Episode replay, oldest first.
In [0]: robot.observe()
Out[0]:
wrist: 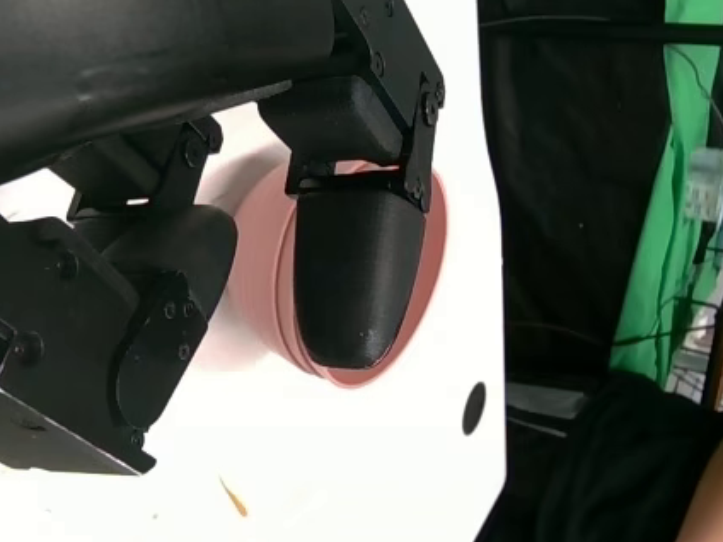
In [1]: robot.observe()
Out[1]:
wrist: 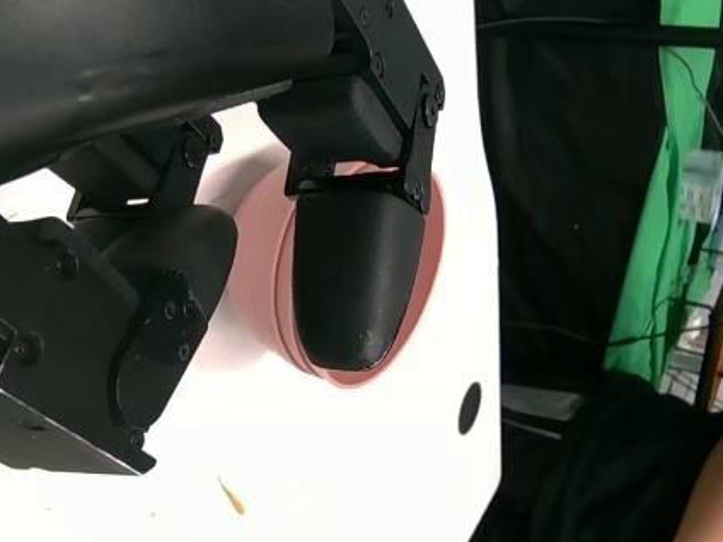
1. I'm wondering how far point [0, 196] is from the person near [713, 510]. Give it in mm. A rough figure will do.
Roughly 911 millimetres
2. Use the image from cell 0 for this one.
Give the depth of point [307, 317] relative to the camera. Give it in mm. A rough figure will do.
Roughly 139 millimetres
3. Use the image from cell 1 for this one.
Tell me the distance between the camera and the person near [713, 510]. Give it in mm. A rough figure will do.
Roughly 871 millimetres
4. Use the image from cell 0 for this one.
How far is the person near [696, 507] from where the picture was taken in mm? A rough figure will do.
Roughly 892 millimetres
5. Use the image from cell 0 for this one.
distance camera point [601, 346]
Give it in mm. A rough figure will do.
Roughly 1086 millimetres
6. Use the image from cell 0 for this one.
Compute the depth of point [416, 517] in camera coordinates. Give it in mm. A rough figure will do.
Roughly 669 millimetres
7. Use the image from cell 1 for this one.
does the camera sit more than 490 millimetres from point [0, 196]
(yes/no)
No
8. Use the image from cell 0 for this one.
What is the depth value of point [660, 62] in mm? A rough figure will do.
Roughly 831 millimetres
